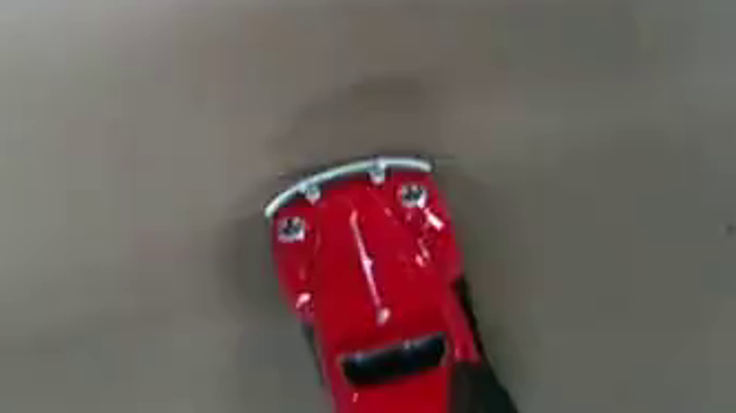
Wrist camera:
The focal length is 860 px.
What distance along the pointing axis separates the jaws from the red toy car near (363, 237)? A rough figure will do. Answer in a sentence. That'd be 5 centimeters.
Tell me if the tool tip is pointed at the red toy car with no more than 2 centimeters of miss. no
